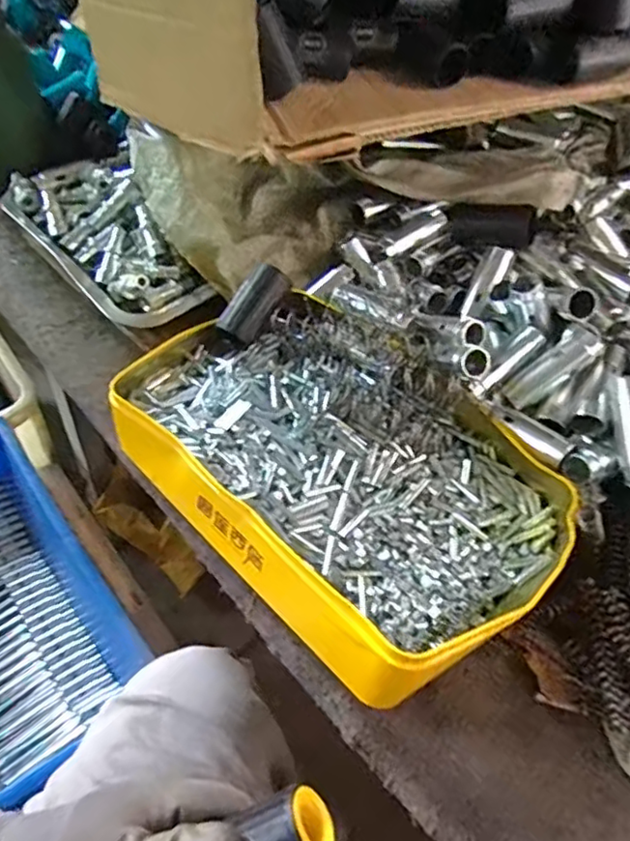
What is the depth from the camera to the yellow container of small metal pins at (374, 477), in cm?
42.3
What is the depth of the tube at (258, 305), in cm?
47.5
